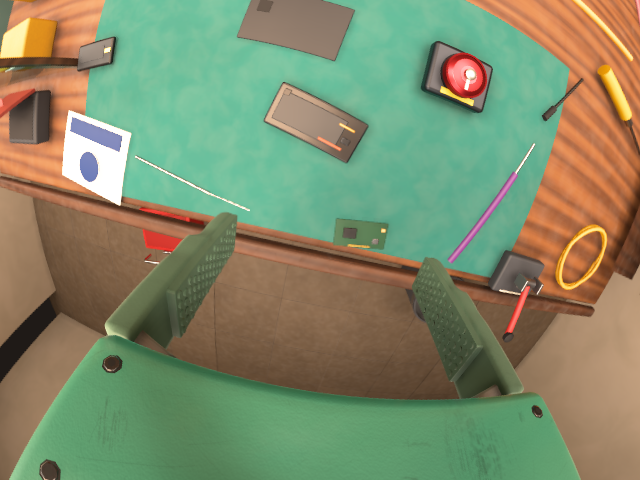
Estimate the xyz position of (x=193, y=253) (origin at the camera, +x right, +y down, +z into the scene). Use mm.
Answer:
(-48, 5, 95)

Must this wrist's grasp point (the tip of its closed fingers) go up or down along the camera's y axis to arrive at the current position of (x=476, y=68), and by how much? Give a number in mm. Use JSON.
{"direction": "up", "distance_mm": 261}

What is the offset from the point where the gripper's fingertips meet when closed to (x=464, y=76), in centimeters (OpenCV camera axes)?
(20.4, -24.5, 15.8)

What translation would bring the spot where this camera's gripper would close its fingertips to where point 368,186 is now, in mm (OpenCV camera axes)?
(75, -97, 294)

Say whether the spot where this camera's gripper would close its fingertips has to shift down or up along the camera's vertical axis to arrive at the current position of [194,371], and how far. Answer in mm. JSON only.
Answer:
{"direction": "down", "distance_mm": 16}

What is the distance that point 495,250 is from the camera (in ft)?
1.584

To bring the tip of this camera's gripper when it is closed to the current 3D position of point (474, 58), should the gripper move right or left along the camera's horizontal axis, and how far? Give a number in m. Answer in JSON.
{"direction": "right", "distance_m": 0.225}

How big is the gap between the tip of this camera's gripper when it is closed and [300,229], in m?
0.336

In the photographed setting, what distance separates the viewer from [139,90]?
14.42 inches

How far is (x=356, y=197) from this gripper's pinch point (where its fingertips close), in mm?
318

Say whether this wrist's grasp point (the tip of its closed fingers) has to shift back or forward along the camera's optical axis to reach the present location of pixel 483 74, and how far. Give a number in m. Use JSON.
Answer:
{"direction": "forward", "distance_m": 0.156}

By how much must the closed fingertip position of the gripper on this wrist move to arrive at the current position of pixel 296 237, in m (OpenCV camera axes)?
(-0.049, -0.012, 0.347)

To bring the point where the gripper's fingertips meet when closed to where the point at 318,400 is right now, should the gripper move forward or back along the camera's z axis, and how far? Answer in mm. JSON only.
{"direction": "back", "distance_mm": 103}

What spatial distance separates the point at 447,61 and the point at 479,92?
0.068 meters

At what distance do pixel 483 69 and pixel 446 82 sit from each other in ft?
0.227

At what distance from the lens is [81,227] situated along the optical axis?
1.349 m

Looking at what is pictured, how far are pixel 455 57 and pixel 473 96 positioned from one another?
65mm

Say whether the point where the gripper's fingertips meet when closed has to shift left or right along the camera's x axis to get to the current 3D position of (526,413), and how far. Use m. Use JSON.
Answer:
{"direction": "right", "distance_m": 0.044}

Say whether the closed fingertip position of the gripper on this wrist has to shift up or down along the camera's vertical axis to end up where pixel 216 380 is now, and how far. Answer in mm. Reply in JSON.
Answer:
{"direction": "down", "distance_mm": 17}

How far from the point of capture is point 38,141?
13.98 inches
